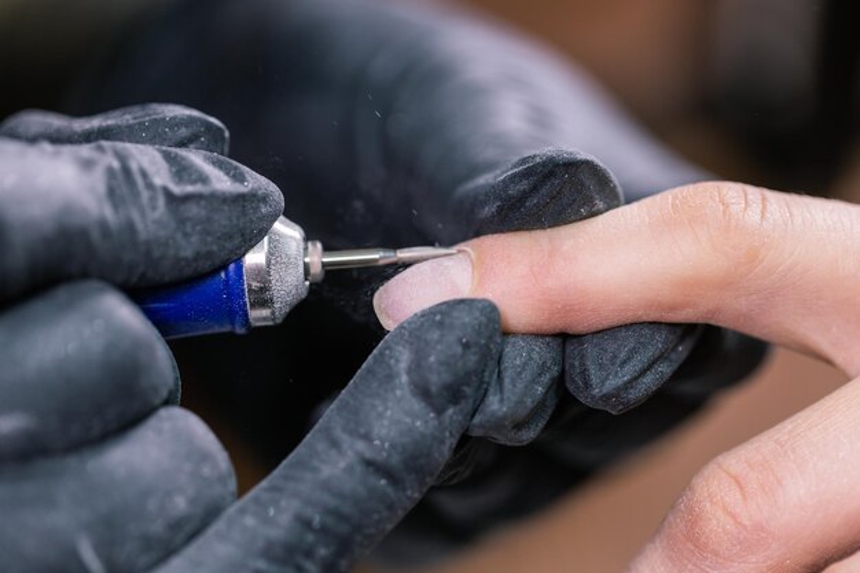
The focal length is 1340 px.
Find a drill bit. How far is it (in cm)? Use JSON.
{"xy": [364, 257], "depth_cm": 19.1}
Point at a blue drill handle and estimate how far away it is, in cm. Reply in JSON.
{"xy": [199, 304], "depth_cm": 18.2}
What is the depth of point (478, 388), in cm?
18.3
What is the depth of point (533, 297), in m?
0.190
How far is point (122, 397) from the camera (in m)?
0.168
